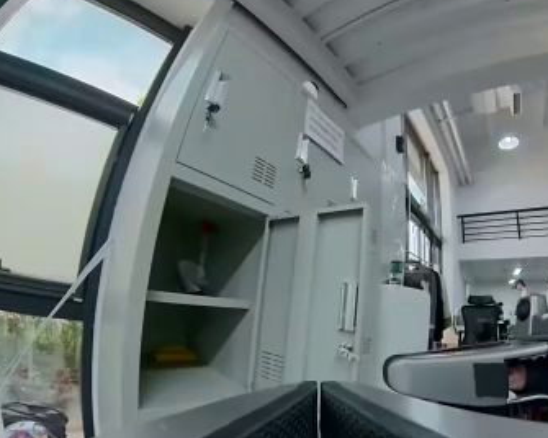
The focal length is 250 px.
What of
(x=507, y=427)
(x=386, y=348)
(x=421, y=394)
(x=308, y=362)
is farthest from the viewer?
(x=386, y=348)

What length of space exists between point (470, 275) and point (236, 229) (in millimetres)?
7178

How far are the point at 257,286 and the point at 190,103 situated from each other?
42.4cm

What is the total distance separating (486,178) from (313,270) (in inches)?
303.25

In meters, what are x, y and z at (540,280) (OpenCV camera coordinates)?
(6.649, 1.267, 3.959)

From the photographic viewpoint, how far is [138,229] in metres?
0.418

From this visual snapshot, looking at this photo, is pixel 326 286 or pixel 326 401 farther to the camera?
pixel 326 286

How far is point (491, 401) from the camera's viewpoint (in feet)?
0.256

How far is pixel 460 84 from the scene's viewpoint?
131.5cm

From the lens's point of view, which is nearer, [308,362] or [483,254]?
[308,362]

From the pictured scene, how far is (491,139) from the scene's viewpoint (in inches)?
186.63

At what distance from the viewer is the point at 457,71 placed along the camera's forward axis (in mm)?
1265

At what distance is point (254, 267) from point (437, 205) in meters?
6.500

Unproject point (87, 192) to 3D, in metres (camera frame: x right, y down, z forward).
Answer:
(-0.813, -0.140, 0.987)

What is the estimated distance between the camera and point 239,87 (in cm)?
60.6

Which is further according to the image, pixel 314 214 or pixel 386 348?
pixel 386 348

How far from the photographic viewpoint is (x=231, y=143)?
0.565m

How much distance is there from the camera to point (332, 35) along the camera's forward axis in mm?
1557

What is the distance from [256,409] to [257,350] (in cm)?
49.7

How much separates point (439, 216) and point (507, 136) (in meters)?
2.699

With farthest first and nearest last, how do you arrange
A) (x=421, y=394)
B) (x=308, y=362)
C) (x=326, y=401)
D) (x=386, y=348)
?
(x=386, y=348) → (x=308, y=362) → (x=421, y=394) → (x=326, y=401)

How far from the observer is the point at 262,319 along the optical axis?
53.0 centimetres

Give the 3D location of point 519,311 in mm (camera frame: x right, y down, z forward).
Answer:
(183, 63, 123)
